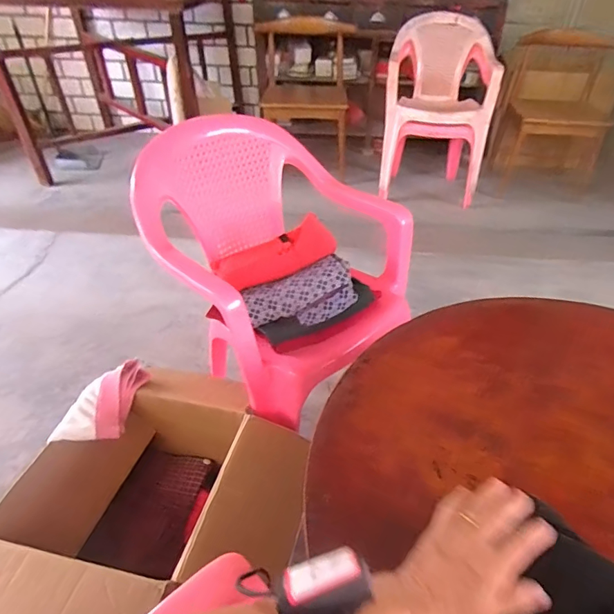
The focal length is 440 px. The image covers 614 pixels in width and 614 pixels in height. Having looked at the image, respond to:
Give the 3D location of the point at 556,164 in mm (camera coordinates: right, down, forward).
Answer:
(1246, -704, 2178)

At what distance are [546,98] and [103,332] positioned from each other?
2.267m

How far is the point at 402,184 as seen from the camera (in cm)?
241.6

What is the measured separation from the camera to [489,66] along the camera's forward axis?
77.28 inches

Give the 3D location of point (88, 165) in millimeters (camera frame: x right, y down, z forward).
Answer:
(-1142, -734, 2469)

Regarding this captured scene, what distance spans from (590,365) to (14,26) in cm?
275.7

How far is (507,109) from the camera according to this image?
2230 mm

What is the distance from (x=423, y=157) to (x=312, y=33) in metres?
0.792

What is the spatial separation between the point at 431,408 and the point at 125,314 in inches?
51.87

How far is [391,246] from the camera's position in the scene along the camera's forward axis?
3.472ft

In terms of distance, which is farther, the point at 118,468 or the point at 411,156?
the point at 411,156

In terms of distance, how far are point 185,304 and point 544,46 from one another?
1.952 metres

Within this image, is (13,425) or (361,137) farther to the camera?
(361,137)

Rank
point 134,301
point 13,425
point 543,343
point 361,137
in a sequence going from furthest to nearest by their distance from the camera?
point 361,137, point 134,301, point 13,425, point 543,343

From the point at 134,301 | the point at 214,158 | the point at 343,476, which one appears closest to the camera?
the point at 343,476

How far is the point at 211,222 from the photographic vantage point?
3.455 feet

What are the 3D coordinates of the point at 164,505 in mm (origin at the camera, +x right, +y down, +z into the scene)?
(-288, 406, 885)

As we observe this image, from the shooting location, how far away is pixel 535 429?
22.71 inches

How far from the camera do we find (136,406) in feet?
2.998

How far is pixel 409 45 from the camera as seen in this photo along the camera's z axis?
205.2 centimetres

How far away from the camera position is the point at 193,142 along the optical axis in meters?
0.994

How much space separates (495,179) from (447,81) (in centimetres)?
61.4
